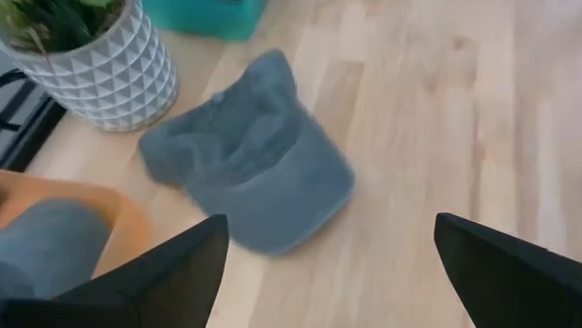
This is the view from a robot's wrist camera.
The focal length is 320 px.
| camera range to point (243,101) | 0.362 metres. |
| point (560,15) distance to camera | 0.436 metres. |
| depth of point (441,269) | 0.301 metres. |
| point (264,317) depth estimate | 0.292 metres. |
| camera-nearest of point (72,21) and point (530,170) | Point (72,21). |
